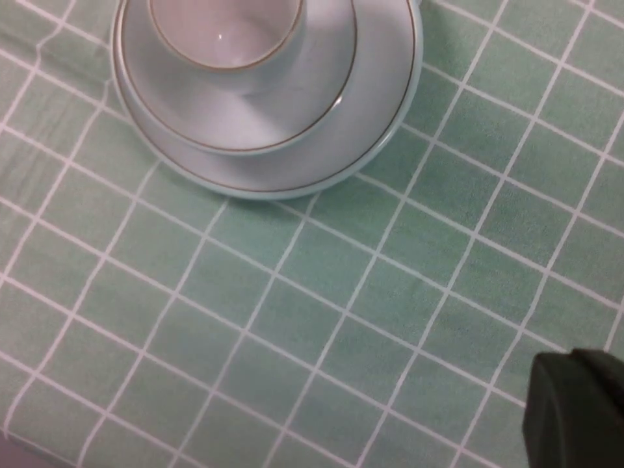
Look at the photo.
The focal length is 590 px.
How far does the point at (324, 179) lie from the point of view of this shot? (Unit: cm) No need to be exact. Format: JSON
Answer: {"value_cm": 35}
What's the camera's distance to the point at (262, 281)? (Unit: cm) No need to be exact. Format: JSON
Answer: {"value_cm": 36}
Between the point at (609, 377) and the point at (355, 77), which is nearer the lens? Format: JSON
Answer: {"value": "point at (609, 377)"}
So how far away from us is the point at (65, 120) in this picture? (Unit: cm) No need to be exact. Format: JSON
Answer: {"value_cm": 38}
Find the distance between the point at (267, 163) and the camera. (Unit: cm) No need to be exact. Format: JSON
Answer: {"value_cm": 35}
